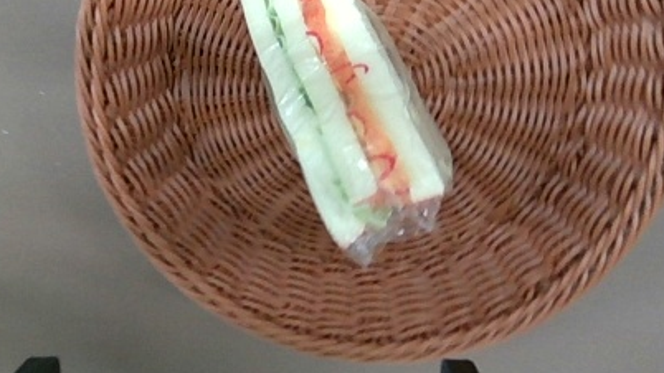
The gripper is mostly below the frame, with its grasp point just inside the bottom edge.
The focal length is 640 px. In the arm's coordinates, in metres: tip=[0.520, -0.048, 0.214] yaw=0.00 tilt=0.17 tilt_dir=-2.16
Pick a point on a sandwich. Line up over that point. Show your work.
Sandwich: pixel (341, 93)
Where the gripper would land: (315, 141)
Gap right in the picture: about 0.017 m
Gap up in the picture: about 0.049 m
Picture right, in the arm's axes = (cos(yaw), sin(yaw)) = (cos(0.00), sin(0.00)) = (1.000, 0.000)
Picture up, in the arm's axes = (-sin(yaw), cos(yaw)) = (0.000, 1.000)
Move = gap right * picture right + gap up * picture up = 0.017 * (1.000, 0.000) + 0.049 * (0.000, 1.000) = (0.017, 0.049) m
Goal = tip + move = (0.520, -0.048) + (0.017, 0.049) = (0.537, 0.001) m
Distance to move = sqrt(0.017^2 + 0.049^2) = 0.052 m
Lined up to begin with (within 0.02 m)? 0.052 >= 0.02, so no
